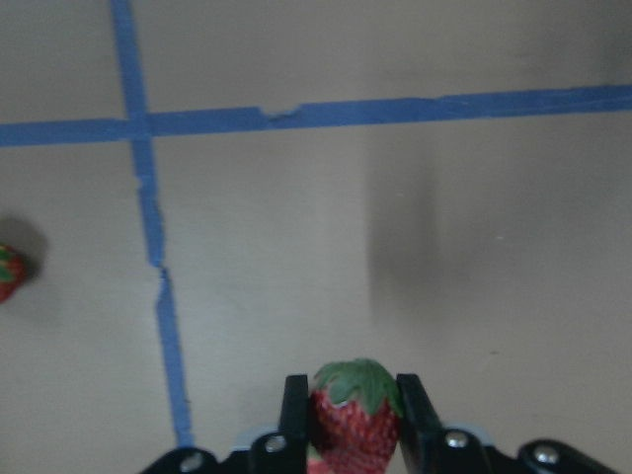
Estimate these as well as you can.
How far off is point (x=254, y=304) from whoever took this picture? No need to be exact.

21 cm, roughly.

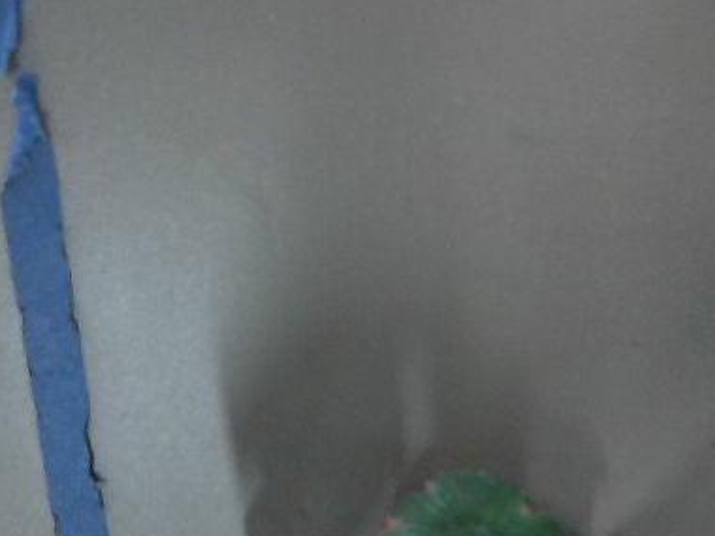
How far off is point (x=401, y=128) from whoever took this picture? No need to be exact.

14 cm, roughly.

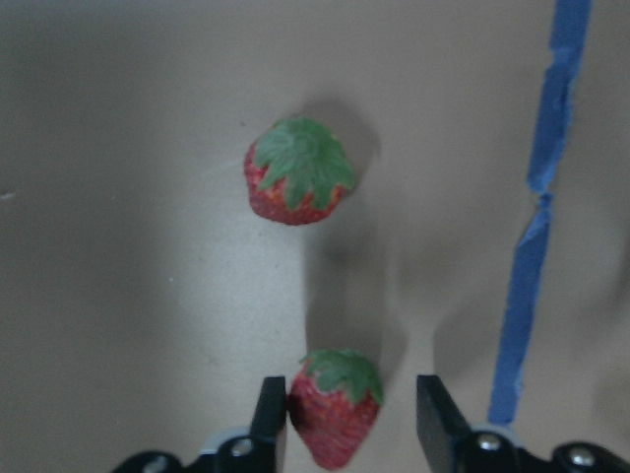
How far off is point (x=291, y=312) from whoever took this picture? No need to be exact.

16 cm, roughly.

